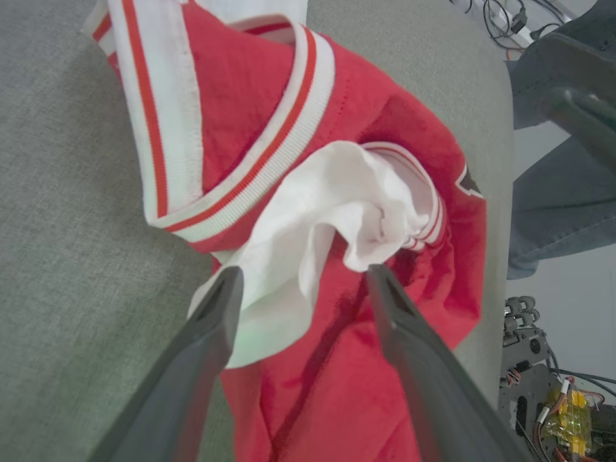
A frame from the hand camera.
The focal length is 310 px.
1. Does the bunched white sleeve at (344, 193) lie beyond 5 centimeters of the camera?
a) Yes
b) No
a
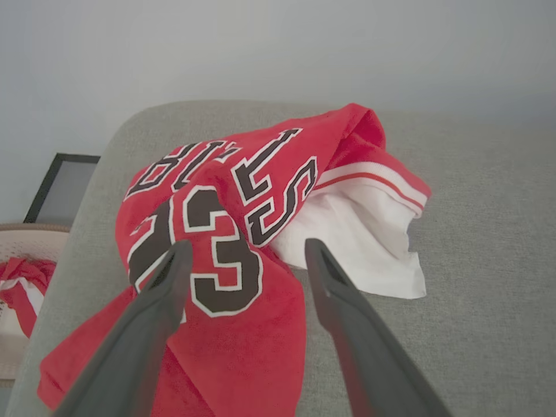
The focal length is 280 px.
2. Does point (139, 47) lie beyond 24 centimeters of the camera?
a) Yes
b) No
a
